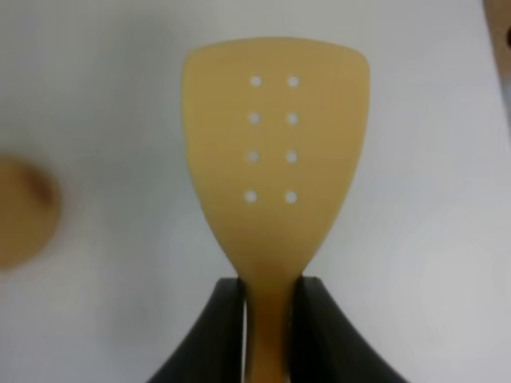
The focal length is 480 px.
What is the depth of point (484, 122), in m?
0.256
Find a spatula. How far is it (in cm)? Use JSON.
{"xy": [275, 152], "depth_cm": 11.5}
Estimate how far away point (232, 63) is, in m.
0.117
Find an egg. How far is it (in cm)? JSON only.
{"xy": [24, 209], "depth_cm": 22.7}
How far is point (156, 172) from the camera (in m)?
0.258
